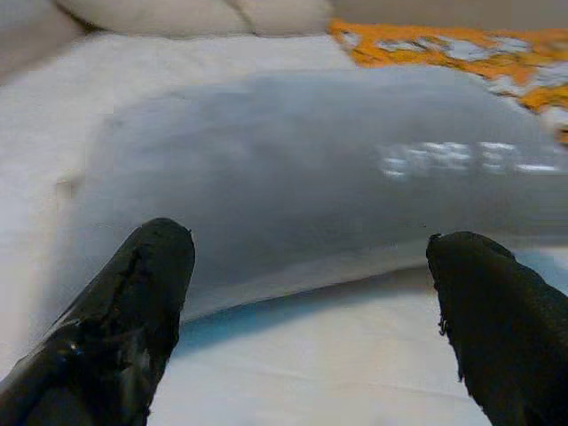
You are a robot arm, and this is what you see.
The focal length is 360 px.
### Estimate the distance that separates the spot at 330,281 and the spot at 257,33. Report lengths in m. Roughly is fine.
approx. 0.89 m

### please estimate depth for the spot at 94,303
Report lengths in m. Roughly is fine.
approx. 0.06 m

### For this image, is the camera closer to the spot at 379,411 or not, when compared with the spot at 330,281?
yes

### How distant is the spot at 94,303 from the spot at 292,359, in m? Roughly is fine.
approx. 0.22 m

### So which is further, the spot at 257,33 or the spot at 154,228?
the spot at 257,33

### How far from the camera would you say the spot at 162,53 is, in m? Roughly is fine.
approx. 0.83 m

